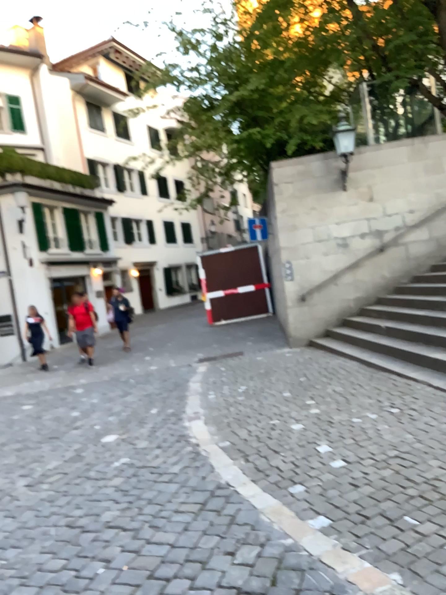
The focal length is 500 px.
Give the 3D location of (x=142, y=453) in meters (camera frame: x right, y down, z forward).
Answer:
(-0.72, 1.46, 4.51)

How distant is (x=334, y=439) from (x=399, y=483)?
0.96m

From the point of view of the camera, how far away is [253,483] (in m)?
3.48

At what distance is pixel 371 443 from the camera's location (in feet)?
12.5

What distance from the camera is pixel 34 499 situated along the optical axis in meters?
3.74

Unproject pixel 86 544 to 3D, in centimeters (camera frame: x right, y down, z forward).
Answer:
(-80, 149, 296)

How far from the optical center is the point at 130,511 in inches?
130

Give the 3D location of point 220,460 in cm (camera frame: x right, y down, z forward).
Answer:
(-1, 137, 405)

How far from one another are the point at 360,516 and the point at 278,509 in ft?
1.63

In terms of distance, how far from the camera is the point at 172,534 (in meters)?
2.91

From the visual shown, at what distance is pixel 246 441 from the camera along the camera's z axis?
4.38 m

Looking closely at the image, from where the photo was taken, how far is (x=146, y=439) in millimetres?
4898

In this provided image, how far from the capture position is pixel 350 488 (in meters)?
3.15

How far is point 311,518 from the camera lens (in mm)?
2859
